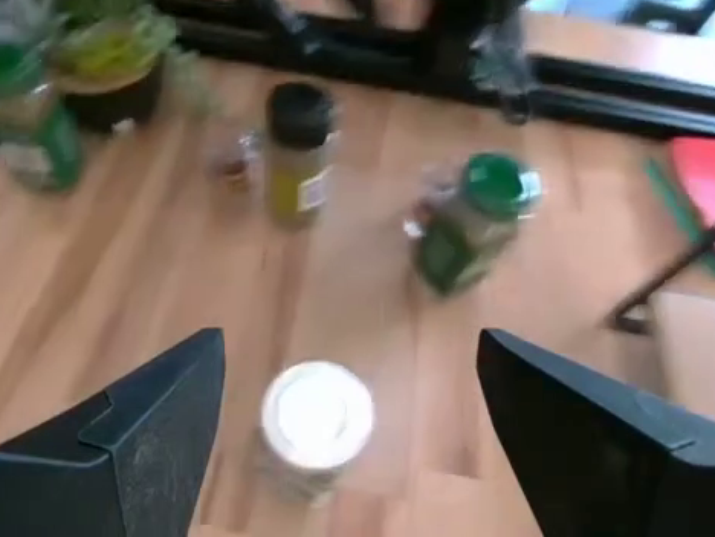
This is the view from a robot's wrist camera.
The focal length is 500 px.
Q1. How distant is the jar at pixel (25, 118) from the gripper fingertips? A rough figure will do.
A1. 308 millimetres

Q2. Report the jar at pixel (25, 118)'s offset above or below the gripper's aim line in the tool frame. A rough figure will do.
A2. up 32 millimetres

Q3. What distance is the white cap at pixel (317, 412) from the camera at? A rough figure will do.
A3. 204 millimetres

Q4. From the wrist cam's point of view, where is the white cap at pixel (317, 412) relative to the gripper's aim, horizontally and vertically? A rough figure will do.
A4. left 7 millimetres, down 73 millimetres

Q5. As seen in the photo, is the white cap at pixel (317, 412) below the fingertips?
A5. yes

